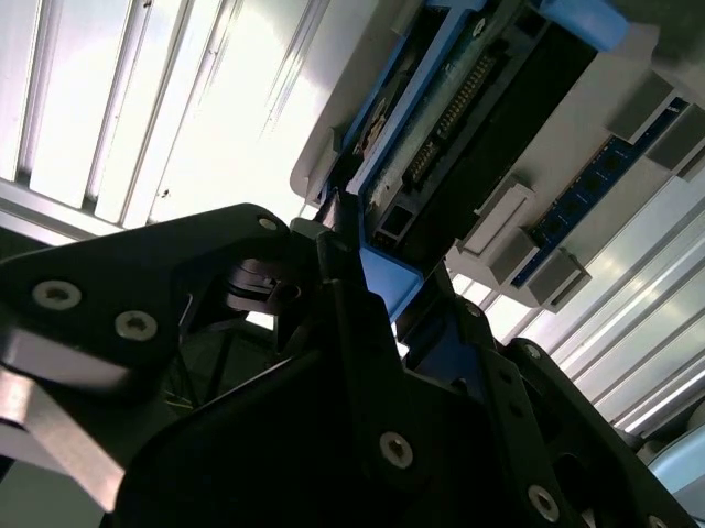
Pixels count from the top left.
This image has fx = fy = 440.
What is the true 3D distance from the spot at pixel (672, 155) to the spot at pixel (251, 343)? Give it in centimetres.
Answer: 127.6
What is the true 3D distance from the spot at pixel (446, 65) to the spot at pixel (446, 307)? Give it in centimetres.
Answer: 7.3
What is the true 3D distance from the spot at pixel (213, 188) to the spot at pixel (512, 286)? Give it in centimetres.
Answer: 20.4
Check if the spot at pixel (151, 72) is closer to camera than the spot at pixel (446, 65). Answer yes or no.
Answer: no
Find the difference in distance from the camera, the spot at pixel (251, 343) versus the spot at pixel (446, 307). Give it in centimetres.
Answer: 125.1
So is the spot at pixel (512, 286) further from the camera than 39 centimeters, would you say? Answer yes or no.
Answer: no
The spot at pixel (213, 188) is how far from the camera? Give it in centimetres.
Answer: 27.7
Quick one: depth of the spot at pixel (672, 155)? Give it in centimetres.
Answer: 24.8
